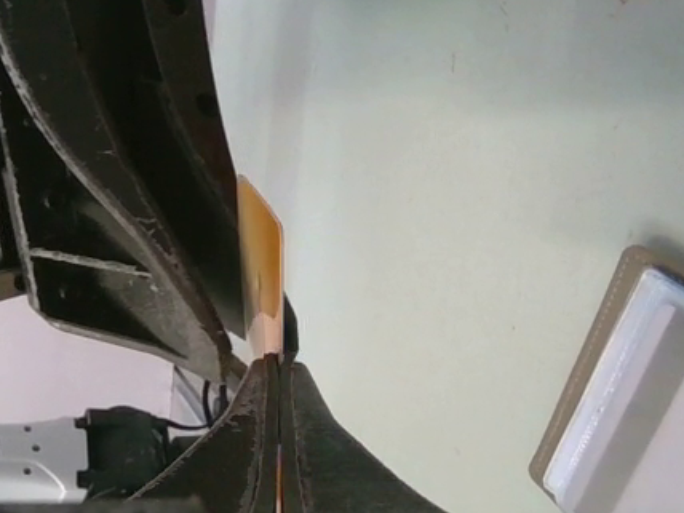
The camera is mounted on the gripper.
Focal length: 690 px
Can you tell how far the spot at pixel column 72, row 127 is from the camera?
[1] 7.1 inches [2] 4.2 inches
1
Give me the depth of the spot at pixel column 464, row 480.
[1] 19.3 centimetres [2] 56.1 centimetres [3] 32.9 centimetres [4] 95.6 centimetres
3
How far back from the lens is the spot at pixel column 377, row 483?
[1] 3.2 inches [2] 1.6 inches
1
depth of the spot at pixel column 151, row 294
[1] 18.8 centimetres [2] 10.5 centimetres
1
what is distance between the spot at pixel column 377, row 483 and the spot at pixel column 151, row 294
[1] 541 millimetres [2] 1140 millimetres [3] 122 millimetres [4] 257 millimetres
3
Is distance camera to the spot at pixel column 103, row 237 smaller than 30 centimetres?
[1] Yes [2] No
1
